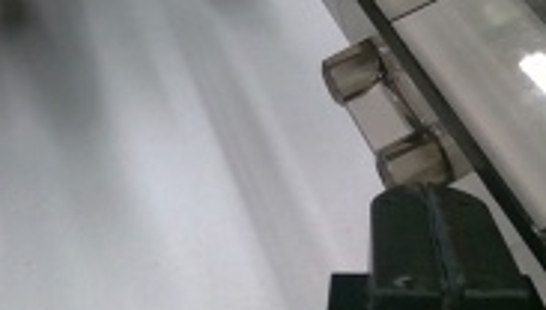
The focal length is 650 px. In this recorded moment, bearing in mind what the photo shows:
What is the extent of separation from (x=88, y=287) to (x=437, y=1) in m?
0.161

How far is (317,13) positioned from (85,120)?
0.318 ft

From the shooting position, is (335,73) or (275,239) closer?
(335,73)

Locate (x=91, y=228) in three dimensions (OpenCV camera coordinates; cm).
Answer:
(-5.9, 2.4, 22.1)

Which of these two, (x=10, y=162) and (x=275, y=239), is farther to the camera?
(x=10, y=162)

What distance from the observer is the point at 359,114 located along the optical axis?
9.9 cm

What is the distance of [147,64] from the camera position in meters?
0.263

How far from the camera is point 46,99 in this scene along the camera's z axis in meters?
0.263

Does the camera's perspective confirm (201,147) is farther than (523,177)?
Yes

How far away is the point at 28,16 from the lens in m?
0.297

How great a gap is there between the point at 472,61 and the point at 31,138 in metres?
0.163

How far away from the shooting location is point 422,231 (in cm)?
8.4

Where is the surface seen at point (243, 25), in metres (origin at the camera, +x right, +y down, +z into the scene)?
(-0.011, -0.051, 0.264)

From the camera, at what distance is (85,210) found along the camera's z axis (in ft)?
0.742

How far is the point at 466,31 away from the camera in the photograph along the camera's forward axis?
23.4 centimetres

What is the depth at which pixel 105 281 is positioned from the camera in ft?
0.680

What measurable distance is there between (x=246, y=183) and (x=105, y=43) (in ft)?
0.325
